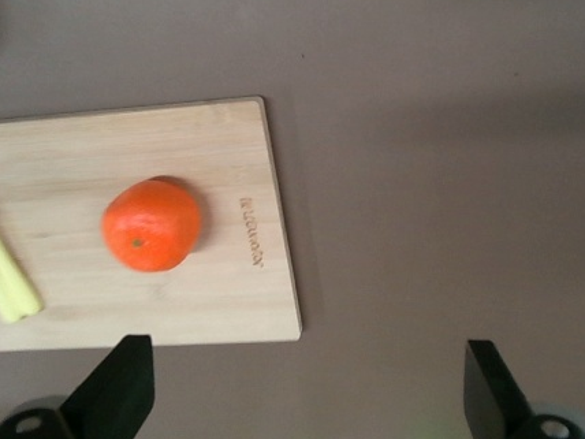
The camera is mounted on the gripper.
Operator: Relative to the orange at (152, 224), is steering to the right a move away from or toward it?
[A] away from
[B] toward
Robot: [A]
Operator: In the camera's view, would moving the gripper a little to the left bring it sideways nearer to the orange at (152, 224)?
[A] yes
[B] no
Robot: [A]
